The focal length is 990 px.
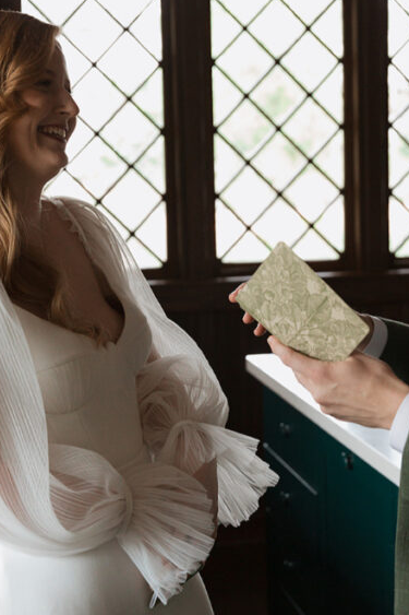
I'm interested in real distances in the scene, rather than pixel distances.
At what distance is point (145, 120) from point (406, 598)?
3.04m

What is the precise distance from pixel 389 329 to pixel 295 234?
2635 mm

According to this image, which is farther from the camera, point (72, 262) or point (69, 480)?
point (72, 262)

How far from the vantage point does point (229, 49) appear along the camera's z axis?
13.5ft

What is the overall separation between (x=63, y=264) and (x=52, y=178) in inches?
5.8

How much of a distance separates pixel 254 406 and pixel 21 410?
9.46ft

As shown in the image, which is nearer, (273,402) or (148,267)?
(273,402)

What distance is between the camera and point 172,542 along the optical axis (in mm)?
1491

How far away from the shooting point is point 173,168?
13.4 ft

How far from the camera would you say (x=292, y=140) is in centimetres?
421

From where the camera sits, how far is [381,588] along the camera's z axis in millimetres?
2322

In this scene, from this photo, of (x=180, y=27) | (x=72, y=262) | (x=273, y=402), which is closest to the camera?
(x=72, y=262)

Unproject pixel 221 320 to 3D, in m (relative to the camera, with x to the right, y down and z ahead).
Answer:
(0.07, 0.05, 4.12)

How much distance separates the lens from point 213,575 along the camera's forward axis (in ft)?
13.0

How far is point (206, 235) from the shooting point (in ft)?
13.5

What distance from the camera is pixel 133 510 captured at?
151cm

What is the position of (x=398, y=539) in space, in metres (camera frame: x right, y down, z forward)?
(0.26, 0.30, 1.30)

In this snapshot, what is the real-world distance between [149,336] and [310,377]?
17.9 inches

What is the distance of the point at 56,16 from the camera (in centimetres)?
394

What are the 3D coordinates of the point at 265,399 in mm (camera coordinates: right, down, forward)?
(203, 304, 3291)

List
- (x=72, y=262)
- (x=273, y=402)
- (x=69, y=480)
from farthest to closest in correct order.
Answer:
(x=273, y=402) > (x=72, y=262) > (x=69, y=480)

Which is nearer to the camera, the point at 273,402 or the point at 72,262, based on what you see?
the point at 72,262

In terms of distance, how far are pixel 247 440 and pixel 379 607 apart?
745 millimetres
